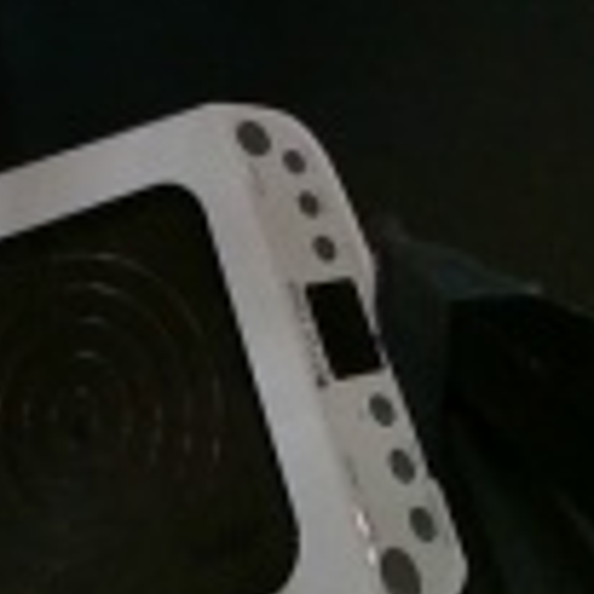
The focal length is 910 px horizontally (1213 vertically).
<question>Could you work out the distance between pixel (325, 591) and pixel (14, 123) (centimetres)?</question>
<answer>That's roughly 19.0 cm.</answer>
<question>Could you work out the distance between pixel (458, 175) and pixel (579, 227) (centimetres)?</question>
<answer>That's roughly 4.7 cm.</answer>
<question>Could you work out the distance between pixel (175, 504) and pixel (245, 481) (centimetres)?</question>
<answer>That's roughly 2.1 cm.</answer>
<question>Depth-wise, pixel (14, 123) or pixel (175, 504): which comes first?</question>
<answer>I'd say pixel (175, 504).</answer>
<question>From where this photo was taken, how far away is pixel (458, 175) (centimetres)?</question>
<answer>Roughly 36.7 cm from the viewpoint.</answer>
